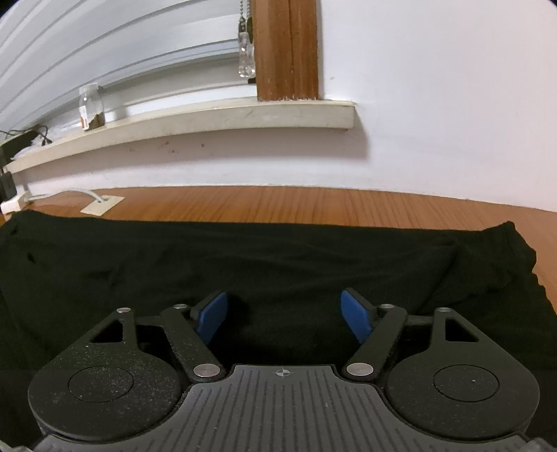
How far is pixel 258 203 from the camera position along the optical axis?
11.76 inches

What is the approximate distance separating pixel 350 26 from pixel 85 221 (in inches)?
15.85

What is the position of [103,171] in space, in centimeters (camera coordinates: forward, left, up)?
(37.4, 30.8, 11.2)

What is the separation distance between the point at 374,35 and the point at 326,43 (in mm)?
56

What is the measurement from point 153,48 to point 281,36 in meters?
0.240

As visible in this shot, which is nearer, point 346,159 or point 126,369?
point 126,369

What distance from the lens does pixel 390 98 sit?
25.3cm

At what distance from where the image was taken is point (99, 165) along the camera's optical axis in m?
0.369

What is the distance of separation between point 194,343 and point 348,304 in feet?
0.244

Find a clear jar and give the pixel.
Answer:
[91, 106]

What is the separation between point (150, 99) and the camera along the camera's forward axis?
0.372 meters

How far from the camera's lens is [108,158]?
0.360 meters

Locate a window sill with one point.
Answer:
(209,118)

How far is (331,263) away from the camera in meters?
0.180

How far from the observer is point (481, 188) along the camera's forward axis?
285mm

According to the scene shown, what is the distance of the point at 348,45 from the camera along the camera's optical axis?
228 mm

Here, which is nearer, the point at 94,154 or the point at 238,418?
the point at 238,418

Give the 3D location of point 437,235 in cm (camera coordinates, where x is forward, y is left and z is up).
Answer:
(21.9, -14.9, 0.0)

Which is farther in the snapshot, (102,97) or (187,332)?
(102,97)
